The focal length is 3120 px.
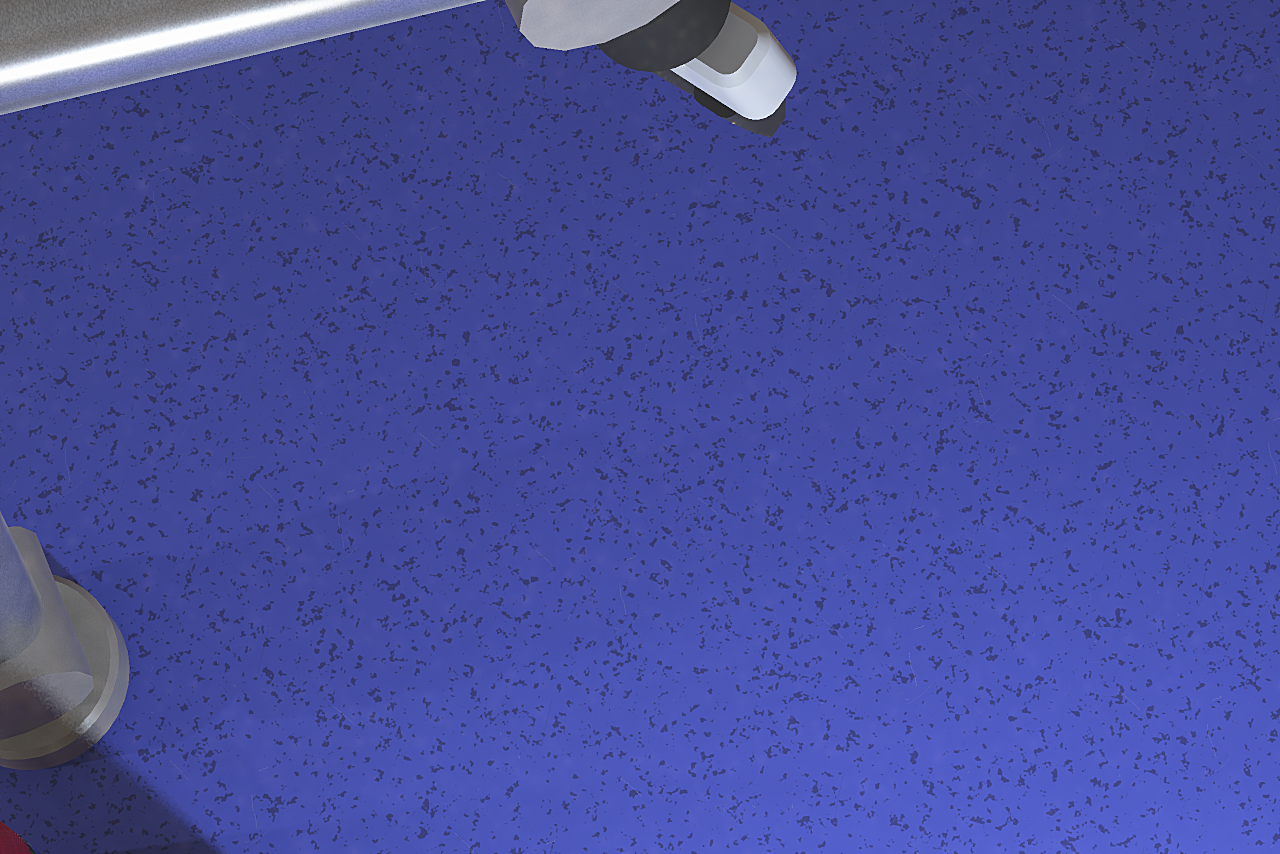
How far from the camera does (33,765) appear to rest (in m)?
1.810

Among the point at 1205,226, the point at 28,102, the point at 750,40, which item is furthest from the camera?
the point at 1205,226

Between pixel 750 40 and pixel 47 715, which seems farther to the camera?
pixel 47 715

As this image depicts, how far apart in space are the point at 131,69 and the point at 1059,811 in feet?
2.640

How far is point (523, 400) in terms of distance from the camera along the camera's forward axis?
73.86 inches

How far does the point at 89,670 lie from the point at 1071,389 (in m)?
0.595

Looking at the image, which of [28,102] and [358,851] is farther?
[358,851]

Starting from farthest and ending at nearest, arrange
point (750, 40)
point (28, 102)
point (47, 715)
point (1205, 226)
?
point (1205, 226) > point (47, 715) > point (750, 40) > point (28, 102)

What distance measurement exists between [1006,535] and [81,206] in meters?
0.607

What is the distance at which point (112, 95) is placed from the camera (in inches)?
77.29

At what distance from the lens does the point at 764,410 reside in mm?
1863

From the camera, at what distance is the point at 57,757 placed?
1806 mm

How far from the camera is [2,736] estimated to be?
176.4 centimetres

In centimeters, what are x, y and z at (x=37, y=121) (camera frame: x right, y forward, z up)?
(-37.8, 196.1, 19.2)

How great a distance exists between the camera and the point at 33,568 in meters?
1.741

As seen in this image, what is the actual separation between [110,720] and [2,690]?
130mm

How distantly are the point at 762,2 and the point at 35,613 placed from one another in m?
0.601

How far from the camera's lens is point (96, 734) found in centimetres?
181.3

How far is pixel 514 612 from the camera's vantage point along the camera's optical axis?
1833mm

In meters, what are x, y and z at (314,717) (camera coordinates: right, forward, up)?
(-0.190, 1.822, -0.169)

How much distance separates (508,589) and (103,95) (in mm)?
419

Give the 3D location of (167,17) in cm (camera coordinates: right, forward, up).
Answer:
(-17.9, 118.4, 15.5)
